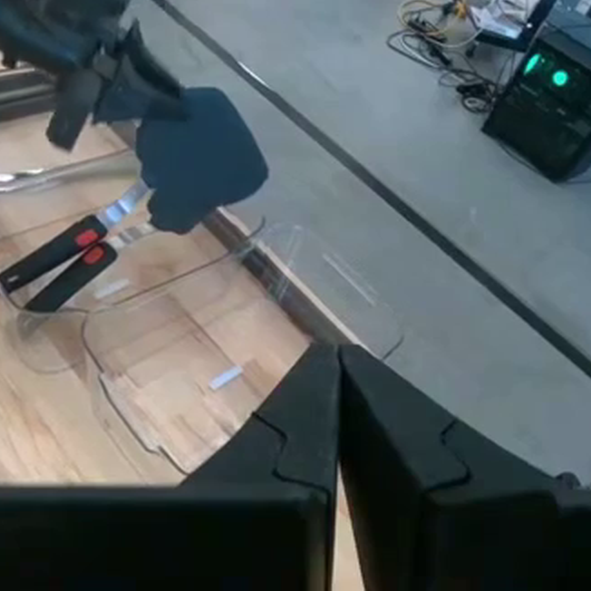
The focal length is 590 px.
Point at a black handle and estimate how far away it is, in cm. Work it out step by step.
Position in the image: (86, 231)
Opposite edges: (2, 286), (100, 223)
Span in pixels = sqrt((100 - 2)^2 + (286 - 223)^2) = 117 px
Real span: about 10.8 cm
Depth = focal length * real span / span in pixels = 590 * 10.8 / 117 = 54.5 cm
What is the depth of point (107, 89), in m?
0.447
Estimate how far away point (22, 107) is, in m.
0.741
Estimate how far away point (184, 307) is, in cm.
62.0
